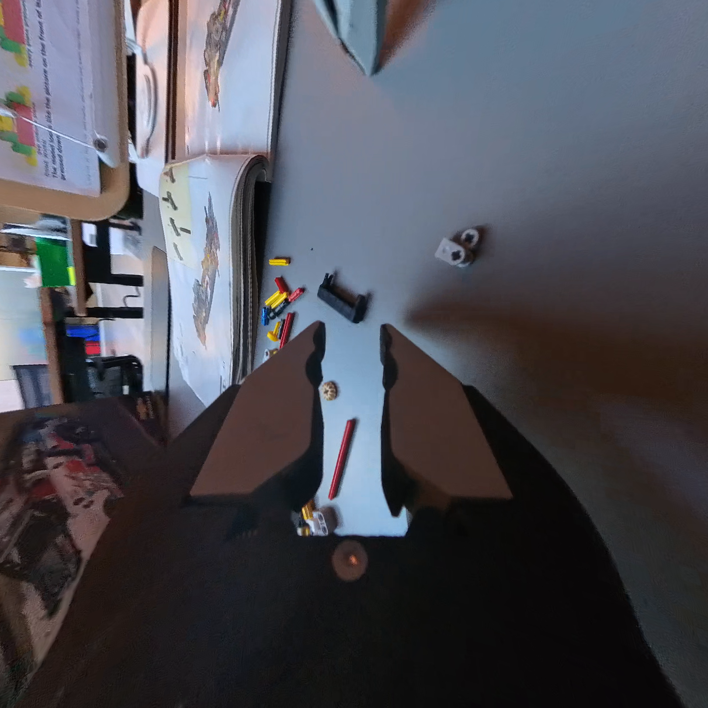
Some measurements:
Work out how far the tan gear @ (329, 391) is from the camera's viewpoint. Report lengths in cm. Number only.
19.5
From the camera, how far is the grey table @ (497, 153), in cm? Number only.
11.6
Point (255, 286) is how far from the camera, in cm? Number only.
25.0
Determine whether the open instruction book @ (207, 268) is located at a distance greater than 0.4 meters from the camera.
No
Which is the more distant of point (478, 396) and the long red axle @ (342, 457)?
long red axle @ (342, 457)
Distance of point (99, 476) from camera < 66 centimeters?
Yes
